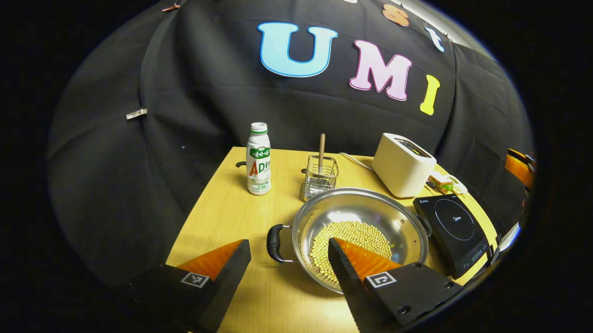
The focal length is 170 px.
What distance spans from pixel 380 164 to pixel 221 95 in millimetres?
681

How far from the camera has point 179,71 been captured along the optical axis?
1.410ft

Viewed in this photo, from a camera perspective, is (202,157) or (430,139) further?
(430,139)

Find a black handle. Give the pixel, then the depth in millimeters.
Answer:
[275,242], 222 millimeters

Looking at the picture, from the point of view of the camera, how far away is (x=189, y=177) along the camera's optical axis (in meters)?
0.64

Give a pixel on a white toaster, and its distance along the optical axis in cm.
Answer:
[401,164], 44.0 cm

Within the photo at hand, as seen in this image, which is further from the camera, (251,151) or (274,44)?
(274,44)

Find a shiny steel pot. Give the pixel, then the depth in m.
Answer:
(365, 212), 0.341 m

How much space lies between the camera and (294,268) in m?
0.24

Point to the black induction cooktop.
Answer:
(453,226)

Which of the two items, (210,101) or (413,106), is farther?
(413,106)

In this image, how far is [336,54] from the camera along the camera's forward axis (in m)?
0.52

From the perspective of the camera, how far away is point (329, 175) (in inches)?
14.12

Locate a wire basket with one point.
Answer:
[320,176]

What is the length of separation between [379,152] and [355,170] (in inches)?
4.96

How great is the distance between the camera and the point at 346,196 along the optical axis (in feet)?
1.13

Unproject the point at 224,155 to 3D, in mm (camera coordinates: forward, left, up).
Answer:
(691, 320, 56)

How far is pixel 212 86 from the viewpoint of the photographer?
0.51 meters

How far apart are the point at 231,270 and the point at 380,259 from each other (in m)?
0.10

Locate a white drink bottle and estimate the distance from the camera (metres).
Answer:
(258, 158), 0.350 metres

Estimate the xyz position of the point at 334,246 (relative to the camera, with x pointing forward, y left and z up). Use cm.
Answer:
(12.1, -3.2, -7.6)

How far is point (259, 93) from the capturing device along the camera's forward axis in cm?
58.8

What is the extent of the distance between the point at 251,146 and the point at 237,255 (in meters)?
0.27
